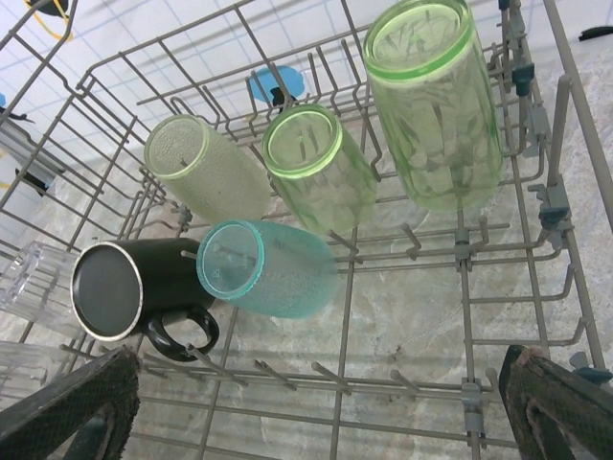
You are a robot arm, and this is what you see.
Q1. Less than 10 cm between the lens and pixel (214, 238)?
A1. No.

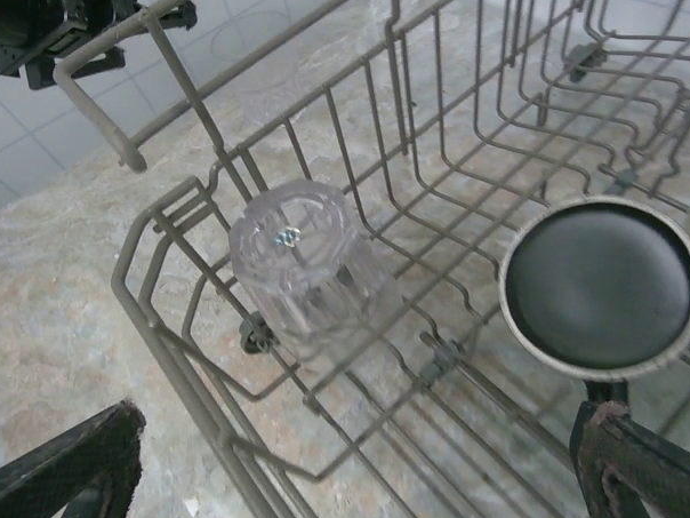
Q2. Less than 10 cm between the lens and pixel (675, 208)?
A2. No.

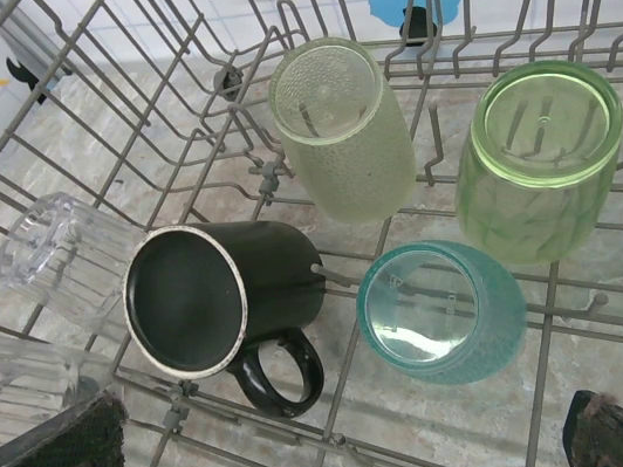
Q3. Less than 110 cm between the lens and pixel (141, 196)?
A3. Yes.

